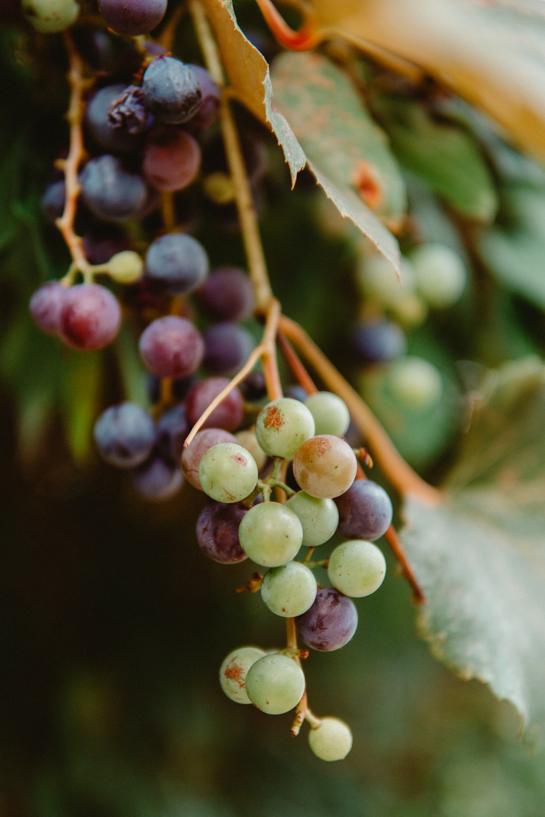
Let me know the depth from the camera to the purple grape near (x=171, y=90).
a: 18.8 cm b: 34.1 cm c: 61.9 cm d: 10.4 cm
a
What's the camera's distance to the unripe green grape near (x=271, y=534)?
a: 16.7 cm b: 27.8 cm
a
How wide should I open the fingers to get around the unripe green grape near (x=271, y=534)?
1.3 cm
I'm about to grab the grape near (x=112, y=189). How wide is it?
1.3 cm
